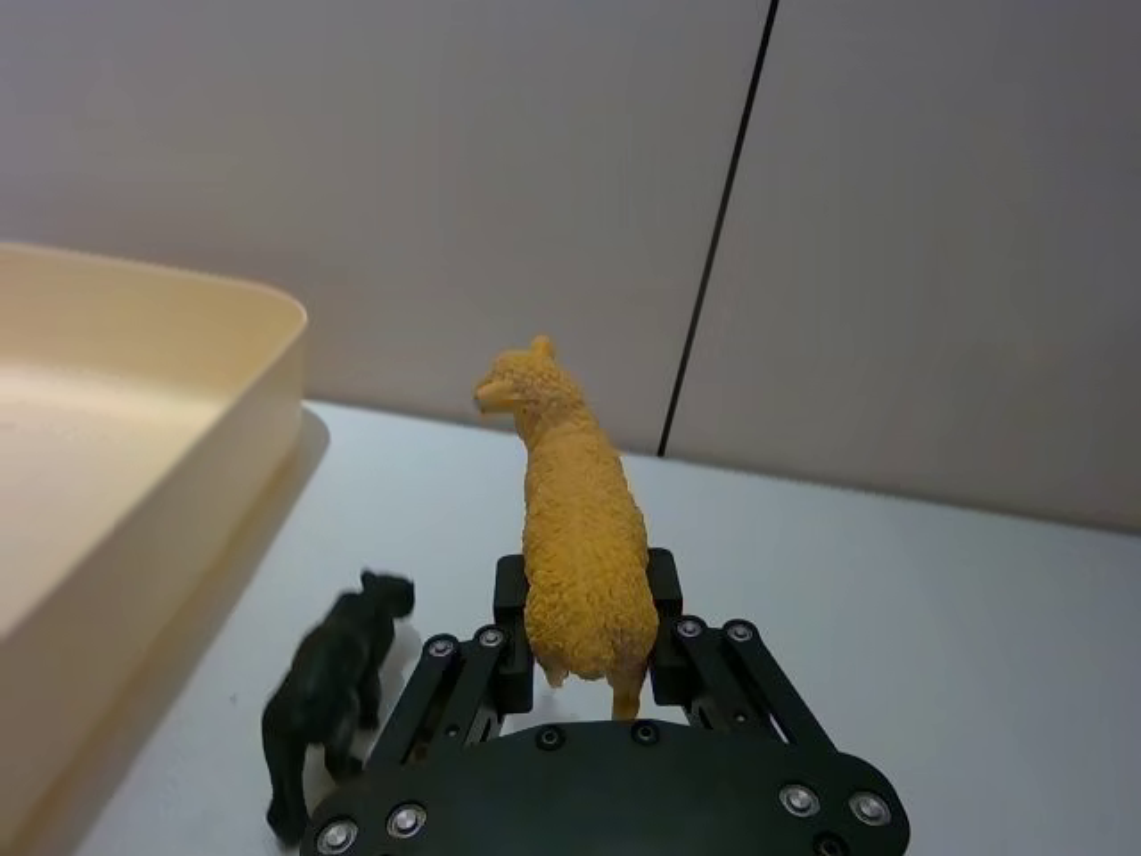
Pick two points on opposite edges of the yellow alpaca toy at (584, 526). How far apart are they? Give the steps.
Physical span ≈ 2.9 cm
Opposite edges: (522, 541), (642, 514)
Apparent span = √((642 − 522)² + (541 − 514)²) = 123 px
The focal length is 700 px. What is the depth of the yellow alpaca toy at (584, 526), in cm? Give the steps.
Distance from the camera = focal length × physical span ÷ apparent span = 700 × 2.9 ÷ 123 = 16.5 cm
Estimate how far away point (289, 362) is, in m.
0.329
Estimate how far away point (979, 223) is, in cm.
36.2
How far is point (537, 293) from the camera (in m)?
0.402
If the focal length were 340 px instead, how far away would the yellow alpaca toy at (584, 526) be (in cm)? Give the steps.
Distance from the camera = focal length × physical span ÷ apparent span = 340 × 2.9 ÷ 123 = 8.0 cm
